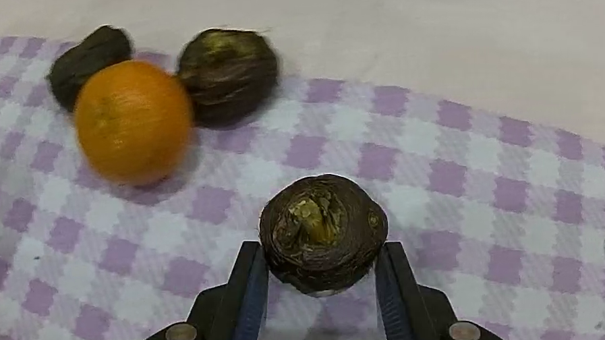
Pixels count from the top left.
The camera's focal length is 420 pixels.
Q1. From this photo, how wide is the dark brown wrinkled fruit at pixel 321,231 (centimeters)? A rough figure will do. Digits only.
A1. 4

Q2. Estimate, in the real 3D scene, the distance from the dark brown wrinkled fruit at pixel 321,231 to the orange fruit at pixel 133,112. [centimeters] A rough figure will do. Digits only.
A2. 7

